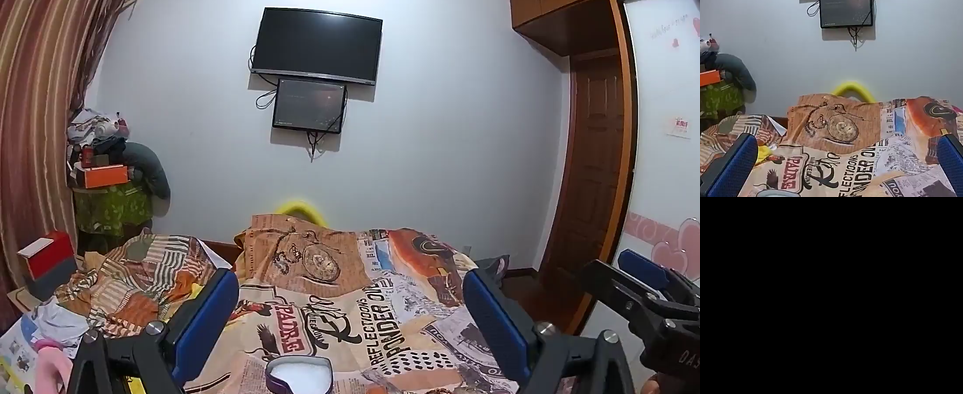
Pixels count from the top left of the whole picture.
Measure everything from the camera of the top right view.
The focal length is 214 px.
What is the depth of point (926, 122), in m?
0.840
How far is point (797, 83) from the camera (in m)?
1.813
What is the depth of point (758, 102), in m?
1.939
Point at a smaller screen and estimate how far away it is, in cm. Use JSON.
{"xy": [846, 7], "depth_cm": 151.8}
